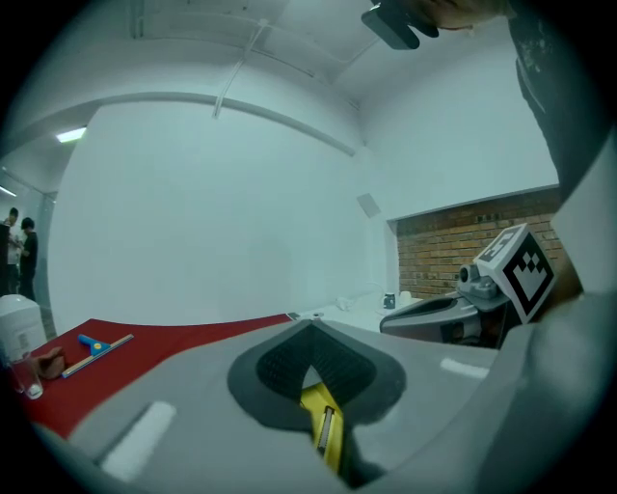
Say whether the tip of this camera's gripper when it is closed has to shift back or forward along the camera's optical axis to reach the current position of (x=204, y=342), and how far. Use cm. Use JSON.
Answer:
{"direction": "forward", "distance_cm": 33.9}

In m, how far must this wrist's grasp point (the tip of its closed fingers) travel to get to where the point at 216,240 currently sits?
0.754

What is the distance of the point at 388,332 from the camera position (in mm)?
143

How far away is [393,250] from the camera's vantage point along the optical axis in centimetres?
127.0

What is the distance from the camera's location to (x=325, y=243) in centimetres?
103.7

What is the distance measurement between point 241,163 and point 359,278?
122.0 cm

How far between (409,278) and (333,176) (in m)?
1.143

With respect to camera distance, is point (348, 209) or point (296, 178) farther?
point (348, 209)

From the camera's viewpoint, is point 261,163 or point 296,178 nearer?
point 261,163

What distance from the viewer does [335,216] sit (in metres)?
1.111

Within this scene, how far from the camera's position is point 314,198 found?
3.358 ft

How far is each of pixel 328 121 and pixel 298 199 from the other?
0.961 metres

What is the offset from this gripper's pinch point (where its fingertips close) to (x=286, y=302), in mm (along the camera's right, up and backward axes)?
(-145, -283, -735)

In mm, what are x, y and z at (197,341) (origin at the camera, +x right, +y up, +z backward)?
(-456, -382, -442)

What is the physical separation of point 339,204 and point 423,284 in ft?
3.303

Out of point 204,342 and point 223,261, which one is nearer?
point 204,342

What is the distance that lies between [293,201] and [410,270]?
1.177 metres

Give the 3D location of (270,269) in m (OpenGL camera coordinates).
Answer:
(-0.224, -0.129, -0.814)

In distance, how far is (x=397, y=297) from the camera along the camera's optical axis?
3.119 ft

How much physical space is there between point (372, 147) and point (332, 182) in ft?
2.673

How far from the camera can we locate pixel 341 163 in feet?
4.039

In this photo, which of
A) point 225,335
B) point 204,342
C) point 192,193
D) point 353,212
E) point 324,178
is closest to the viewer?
point 204,342

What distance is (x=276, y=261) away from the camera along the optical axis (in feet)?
2.744

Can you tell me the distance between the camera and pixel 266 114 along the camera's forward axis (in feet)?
2.807

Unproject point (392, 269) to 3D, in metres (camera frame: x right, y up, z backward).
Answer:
(0.774, -0.209, -1.234)

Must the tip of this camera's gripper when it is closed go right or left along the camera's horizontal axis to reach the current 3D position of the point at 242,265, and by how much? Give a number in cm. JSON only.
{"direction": "left", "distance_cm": 36.7}

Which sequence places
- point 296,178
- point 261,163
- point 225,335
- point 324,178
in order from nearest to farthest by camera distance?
1. point 225,335
2. point 261,163
3. point 296,178
4. point 324,178
